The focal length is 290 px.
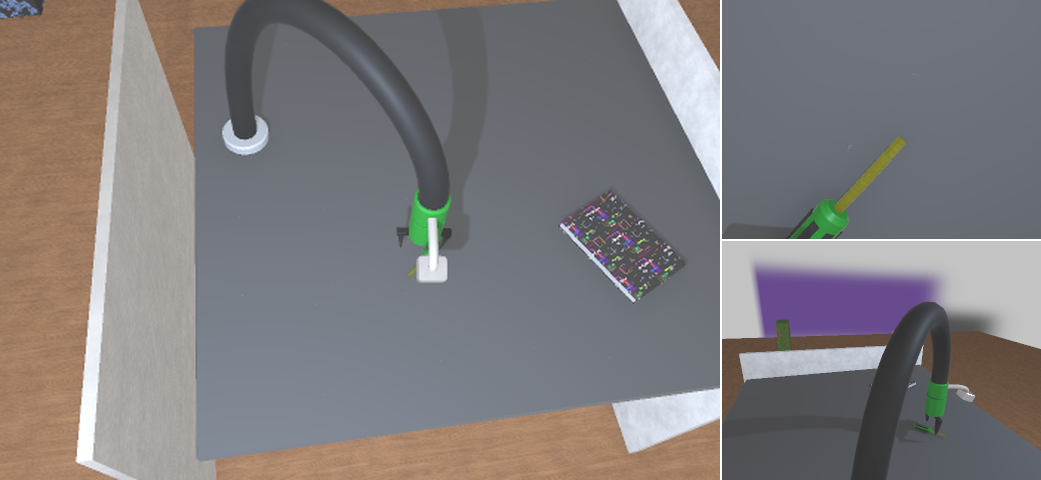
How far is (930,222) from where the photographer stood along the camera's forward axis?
160 millimetres

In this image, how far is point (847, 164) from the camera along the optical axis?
0.476 ft

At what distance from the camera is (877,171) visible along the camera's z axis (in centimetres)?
13.3

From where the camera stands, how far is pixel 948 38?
12.9cm

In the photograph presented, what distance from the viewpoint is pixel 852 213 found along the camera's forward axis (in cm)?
15.4

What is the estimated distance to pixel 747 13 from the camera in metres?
0.119

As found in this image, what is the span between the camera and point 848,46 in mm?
128

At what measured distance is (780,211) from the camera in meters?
0.152
